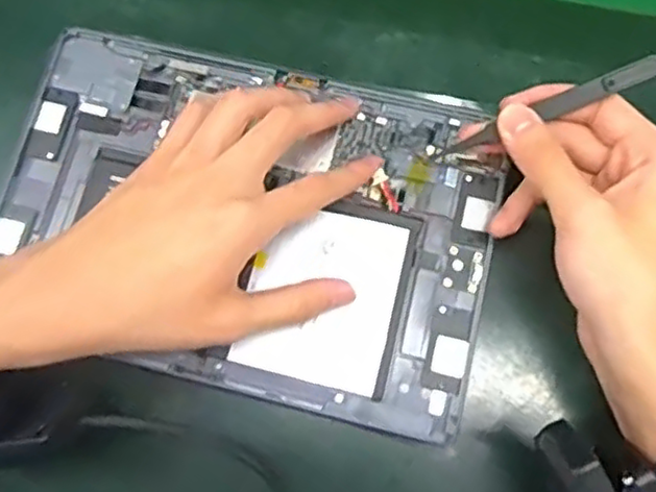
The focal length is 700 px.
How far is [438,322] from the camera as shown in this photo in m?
0.35

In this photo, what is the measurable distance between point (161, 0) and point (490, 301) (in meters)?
0.27

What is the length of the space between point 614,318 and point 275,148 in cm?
16.6

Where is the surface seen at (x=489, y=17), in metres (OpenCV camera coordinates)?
(0.095, -0.134, 0.402)

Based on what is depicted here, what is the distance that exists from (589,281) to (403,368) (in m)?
0.10

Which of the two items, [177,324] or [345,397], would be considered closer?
[177,324]

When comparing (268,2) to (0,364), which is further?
(268,2)

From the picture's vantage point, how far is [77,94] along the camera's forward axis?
38.4 cm

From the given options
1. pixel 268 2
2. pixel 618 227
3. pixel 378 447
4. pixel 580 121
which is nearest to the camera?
pixel 618 227

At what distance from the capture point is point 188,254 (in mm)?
305

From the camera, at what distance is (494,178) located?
0.36 metres

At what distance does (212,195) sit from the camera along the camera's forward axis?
31.1cm

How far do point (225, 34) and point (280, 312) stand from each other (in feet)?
0.64

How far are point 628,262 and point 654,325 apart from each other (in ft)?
0.09

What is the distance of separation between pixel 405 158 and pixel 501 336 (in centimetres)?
10.8

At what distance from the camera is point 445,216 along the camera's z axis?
361mm

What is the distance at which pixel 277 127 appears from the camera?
0.33m

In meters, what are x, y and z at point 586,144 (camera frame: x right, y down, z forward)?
(0.120, -0.047, 0.322)

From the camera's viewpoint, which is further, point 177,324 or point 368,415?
point 368,415

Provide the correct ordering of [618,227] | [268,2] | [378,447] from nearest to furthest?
[618,227] → [378,447] → [268,2]

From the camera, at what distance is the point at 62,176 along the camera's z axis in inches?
14.91

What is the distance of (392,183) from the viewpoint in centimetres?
36.4

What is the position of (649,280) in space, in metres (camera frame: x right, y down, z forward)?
(0.131, 0.014, 0.286)
